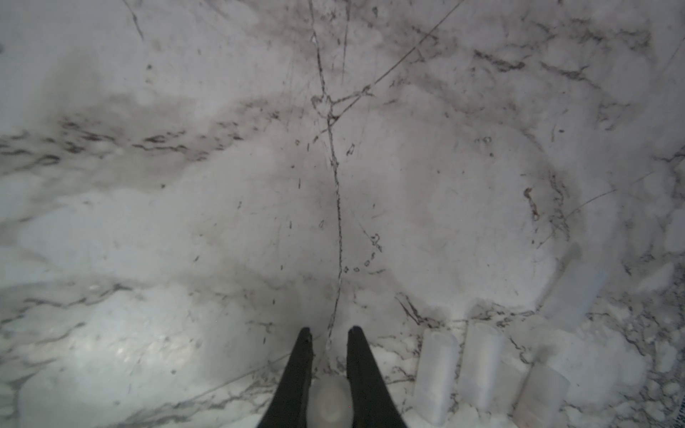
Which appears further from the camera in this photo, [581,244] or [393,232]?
[581,244]

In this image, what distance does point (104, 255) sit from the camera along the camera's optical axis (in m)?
0.08

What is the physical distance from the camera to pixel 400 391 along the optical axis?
0.12 m

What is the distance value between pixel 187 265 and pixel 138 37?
0.228 feet

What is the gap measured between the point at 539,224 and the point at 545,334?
0.212 feet

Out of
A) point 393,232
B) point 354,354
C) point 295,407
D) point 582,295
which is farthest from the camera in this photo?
point 582,295

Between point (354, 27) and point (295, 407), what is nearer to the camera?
point (295, 407)

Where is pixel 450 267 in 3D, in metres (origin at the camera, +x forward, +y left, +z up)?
(0.116, -0.057, -0.027)

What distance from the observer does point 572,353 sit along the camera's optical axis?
152 mm

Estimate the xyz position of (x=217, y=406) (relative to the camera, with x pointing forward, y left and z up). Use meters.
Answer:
(0.094, 0.046, -0.073)

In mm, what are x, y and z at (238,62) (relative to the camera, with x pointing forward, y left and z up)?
(82, 33, 46)

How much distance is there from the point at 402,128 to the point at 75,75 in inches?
4.32

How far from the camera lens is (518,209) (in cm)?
12.4

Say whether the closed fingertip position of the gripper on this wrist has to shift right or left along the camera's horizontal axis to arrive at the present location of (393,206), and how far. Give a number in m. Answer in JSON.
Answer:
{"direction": "right", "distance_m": 0.025}

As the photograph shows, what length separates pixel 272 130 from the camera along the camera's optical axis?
0.286 ft

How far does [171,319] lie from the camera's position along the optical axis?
0.09m

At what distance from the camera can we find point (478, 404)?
12.5 centimetres

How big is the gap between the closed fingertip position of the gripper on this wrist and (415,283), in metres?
0.04

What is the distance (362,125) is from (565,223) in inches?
5.19

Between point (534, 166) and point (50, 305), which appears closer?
point (50, 305)

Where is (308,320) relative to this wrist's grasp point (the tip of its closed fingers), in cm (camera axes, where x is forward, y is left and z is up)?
(0.5, 1.1, 0.7)

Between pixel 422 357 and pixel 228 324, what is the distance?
0.303 feet

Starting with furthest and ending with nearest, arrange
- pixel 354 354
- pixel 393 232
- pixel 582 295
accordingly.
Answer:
pixel 582 295
pixel 393 232
pixel 354 354

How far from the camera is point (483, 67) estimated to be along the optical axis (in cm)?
10.8

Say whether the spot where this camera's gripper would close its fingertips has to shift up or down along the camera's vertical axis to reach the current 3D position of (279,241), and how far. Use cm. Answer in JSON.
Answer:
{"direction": "up", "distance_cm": 3.8}

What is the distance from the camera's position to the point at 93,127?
0.240ft

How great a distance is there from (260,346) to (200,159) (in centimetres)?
7.0
